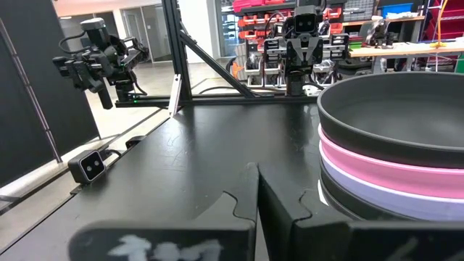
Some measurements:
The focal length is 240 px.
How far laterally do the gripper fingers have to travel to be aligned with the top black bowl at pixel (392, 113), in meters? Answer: right by 0.148
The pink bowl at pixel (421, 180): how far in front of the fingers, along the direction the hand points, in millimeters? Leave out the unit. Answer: 24
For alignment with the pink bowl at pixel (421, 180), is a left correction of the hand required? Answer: no
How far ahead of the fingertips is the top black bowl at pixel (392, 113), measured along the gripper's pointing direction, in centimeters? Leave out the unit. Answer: 12.8
